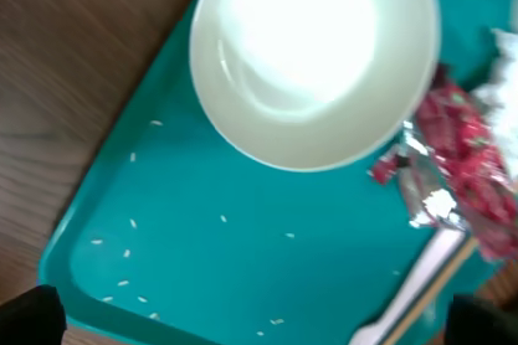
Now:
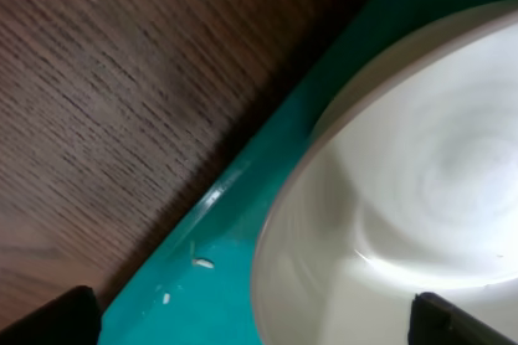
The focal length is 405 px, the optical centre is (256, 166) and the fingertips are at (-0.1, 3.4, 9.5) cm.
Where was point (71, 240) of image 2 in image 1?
[67, 122]
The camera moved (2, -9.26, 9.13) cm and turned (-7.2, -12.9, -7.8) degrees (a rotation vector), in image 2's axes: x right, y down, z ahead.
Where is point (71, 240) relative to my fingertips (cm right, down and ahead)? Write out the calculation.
Match in image 1: (67, 122)
Lens distortion: small
With the camera's turn undone = (67, 122) rotated by (7.2, 12.9, 7.8) degrees = (176, 56)
Disparity in y = 56 − 240 = -184 px
Pixels from centre = 56 − 166 = -110 px
Depth = (focal length × move down − pixels from centre × move ahead) ÷ disparity = (405 × (-9.26) − (-110) × 9.13) ÷ (-184) = (-3750.3 − (-1004.3)) ÷ (-184) = -2746 ÷ (-184) = 14.9 cm
Right of the camera = (x − centre x) × depth ÷ focal length = (71 − 256) × 14.9 ÷ 405 = -6.8 cm
Down from the camera = (y − centre y) × depth ÷ focal length = (240 − 166) × 14.9 ÷ 405 = 2.7 cm
Offset = (right, down, depth) − fingertips = (-6.8, 2.7, 14.9) − (-0.1, 3.4, 9.5) = (-6.7, -0.7, 5.4) cm
Between the fingers? no
